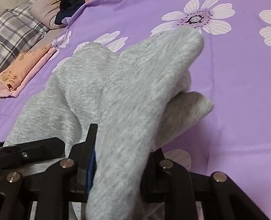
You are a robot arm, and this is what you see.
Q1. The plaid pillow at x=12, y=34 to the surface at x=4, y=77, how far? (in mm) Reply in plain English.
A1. From the plaid pillow at x=12, y=34 to the surface at x=4, y=77 it is 406mm.

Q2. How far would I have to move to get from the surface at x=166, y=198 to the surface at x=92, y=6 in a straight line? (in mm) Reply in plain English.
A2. Taking depth into account, the surface at x=166, y=198 and the surface at x=92, y=6 are 779mm apart.

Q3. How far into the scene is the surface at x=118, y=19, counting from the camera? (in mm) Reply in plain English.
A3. The range from the camera to the surface at x=118, y=19 is 594mm.

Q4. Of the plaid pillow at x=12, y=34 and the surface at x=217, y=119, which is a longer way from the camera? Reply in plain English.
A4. Of the plaid pillow at x=12, y=34 and the surface at x=217, y=119, the one farther from the camera is the plaid pillow at x=12, y=34.

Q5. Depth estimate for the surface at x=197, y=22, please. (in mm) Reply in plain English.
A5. Looking through the camera, the surface at x=197, y=22 is about 405mm away.

